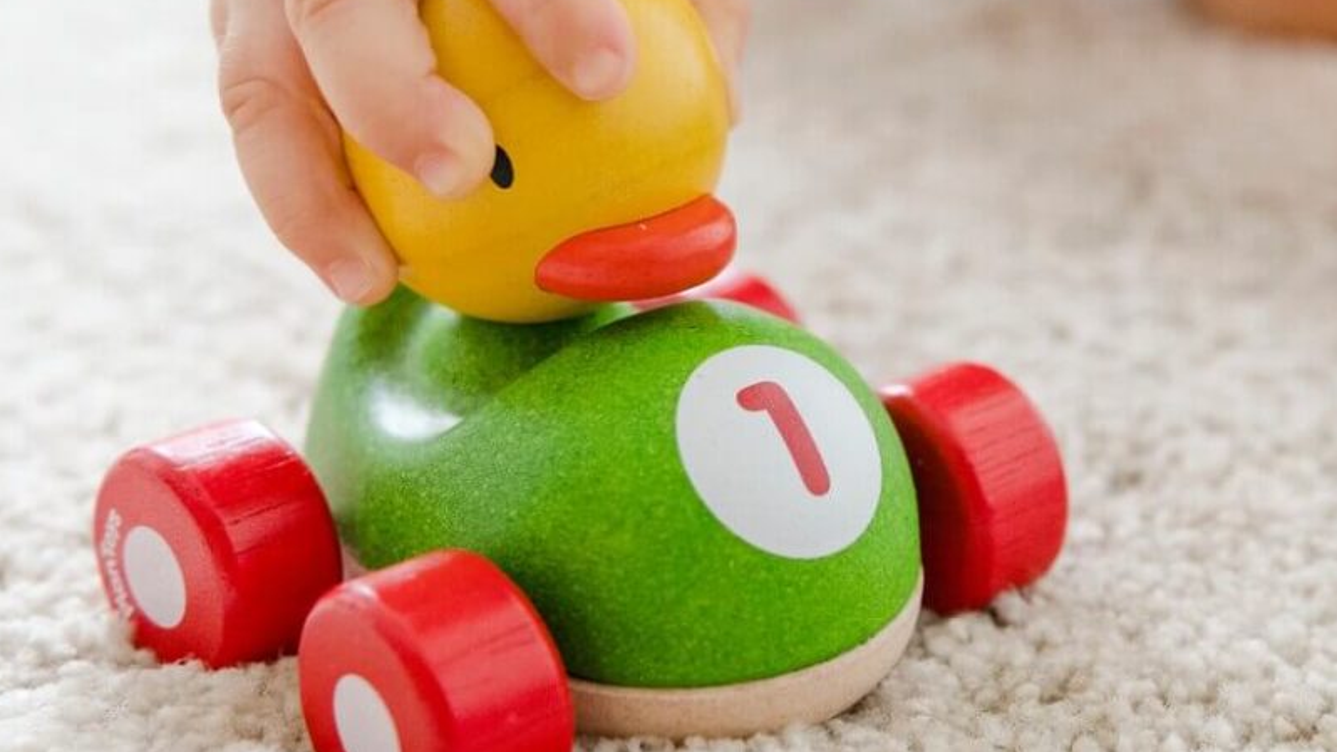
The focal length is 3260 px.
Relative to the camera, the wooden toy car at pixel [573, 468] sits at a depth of 14 in.
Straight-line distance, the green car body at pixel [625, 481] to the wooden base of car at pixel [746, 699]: 1 in.
